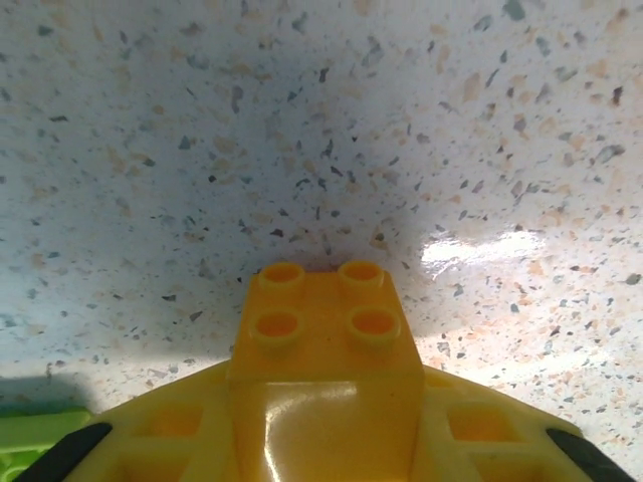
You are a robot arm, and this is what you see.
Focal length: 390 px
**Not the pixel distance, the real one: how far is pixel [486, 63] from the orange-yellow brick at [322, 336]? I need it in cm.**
6.1cm

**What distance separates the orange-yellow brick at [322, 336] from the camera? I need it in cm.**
7.0cm

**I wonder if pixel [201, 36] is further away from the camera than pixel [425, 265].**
nope

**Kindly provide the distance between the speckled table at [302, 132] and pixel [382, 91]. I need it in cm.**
1.7cm

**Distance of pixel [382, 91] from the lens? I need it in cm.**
7.6cm

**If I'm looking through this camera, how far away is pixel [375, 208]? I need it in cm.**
8.7cm

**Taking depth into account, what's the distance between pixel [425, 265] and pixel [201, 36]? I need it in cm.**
6.7cm

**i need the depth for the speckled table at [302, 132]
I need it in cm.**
7.9cm

